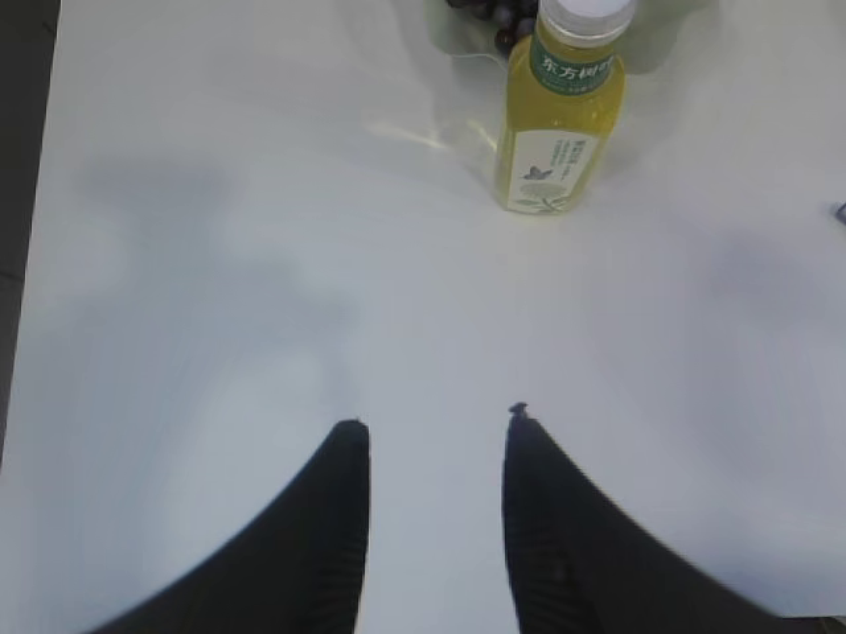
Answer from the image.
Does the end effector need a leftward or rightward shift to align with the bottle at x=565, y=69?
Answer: Right.
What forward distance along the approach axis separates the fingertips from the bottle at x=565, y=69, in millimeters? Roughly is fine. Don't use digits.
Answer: Two hundred twenty-one millimetres.
